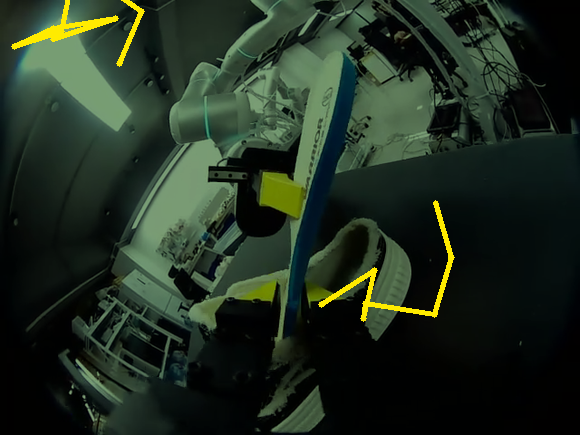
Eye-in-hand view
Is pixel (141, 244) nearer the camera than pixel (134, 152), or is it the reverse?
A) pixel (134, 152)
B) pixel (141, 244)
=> A
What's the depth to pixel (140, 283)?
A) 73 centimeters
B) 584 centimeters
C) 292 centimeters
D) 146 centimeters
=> C
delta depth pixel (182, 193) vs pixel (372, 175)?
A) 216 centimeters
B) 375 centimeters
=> B
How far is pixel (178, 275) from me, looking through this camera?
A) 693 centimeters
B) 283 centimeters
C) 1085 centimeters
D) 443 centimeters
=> B
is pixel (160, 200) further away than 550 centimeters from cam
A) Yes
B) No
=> B
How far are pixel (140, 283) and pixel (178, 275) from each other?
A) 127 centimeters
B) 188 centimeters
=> A
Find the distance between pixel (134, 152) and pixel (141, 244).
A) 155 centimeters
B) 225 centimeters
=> B
